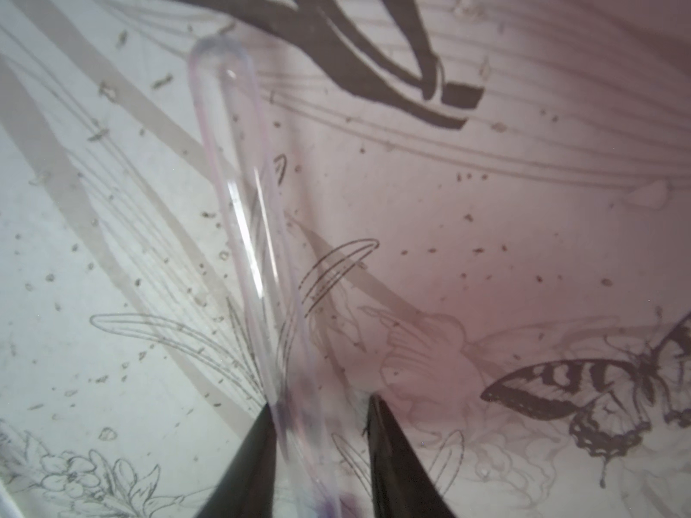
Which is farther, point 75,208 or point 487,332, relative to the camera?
point 487,332

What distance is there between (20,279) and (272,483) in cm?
9.0

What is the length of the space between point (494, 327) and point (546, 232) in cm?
2.8

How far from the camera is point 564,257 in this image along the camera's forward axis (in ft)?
0.28

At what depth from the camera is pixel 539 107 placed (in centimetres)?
7.1

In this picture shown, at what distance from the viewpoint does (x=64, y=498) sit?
10.3cm

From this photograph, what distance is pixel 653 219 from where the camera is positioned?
8.2 cm

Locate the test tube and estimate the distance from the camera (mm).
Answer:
(239, 202), 72 mm

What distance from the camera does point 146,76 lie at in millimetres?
62

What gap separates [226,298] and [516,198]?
0.08 metres

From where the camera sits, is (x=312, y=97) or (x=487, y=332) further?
(x=487, y=332)

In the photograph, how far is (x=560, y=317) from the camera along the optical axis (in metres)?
0.09

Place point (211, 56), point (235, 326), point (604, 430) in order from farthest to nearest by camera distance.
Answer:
point (604, 430) > point (235, 326) > point (211, 56)

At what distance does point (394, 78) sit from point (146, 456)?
0.443ft

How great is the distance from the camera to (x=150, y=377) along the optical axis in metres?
0.09

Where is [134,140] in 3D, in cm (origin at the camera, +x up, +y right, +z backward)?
(2.6, -5.1, -6.6)

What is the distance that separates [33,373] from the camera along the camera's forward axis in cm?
8.5

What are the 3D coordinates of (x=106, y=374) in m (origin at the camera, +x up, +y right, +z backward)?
(-0.034, -0.075, -0.087)
